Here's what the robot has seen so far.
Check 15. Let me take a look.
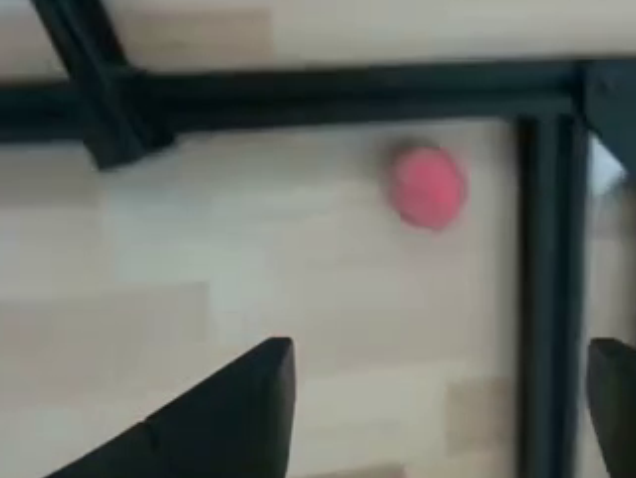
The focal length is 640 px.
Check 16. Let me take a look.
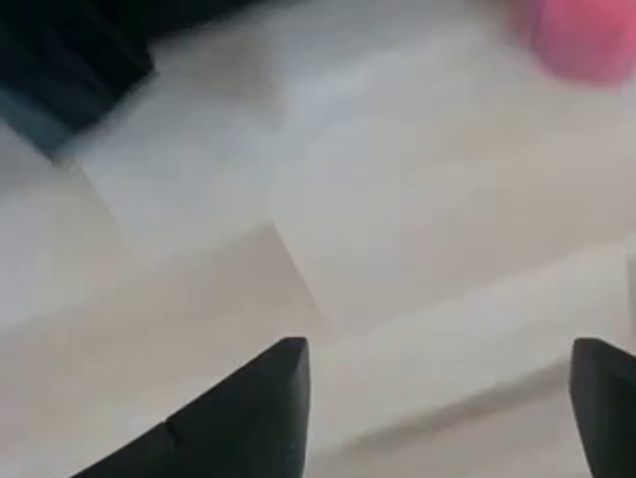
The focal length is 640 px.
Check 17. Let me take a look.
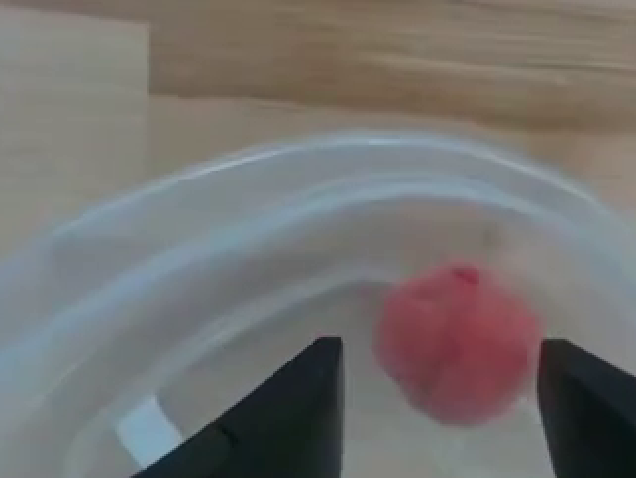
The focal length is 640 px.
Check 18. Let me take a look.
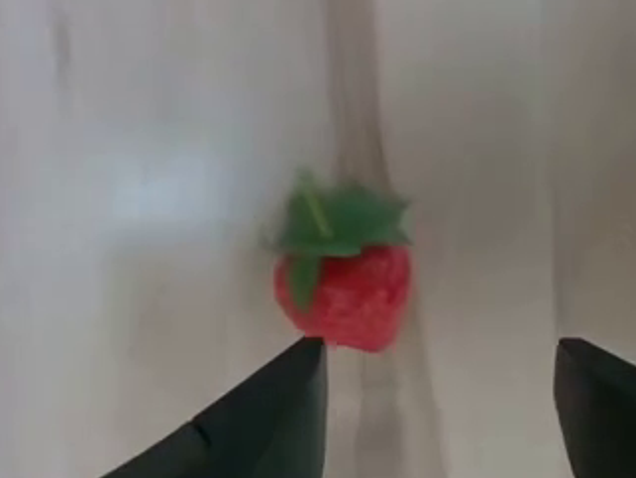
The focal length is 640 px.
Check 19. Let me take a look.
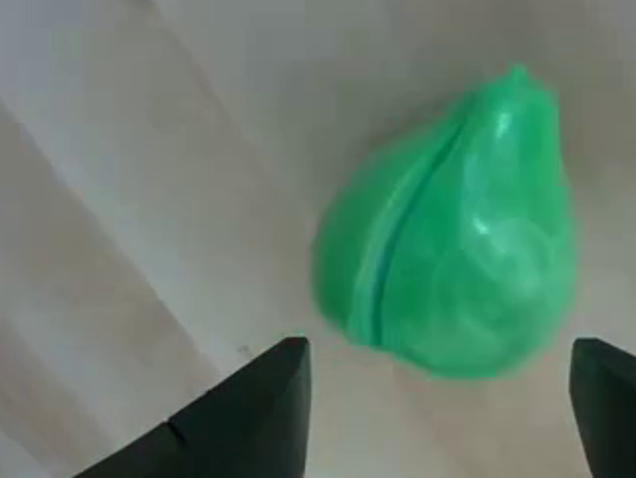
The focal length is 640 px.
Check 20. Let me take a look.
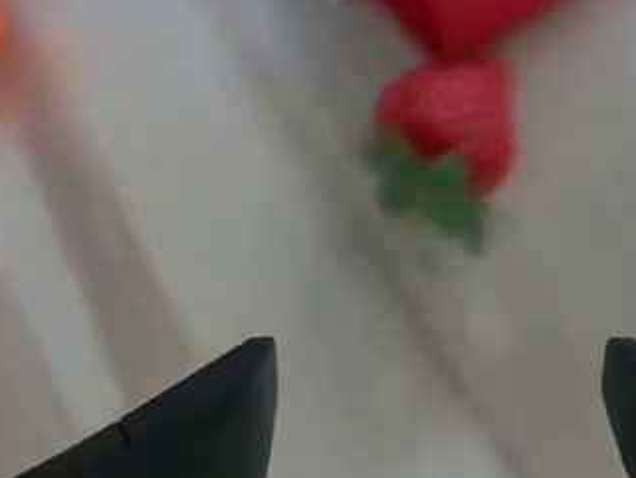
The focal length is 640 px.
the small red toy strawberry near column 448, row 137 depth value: 13.7 cm
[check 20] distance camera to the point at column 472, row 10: 14.5 cm
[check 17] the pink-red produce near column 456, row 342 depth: 13.4 cm
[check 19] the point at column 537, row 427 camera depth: 16.7 cm
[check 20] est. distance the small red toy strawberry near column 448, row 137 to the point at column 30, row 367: 14.4 cm
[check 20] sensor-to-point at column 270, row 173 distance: 18.0 cm
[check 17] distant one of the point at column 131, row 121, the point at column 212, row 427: the point at column 131, row 121
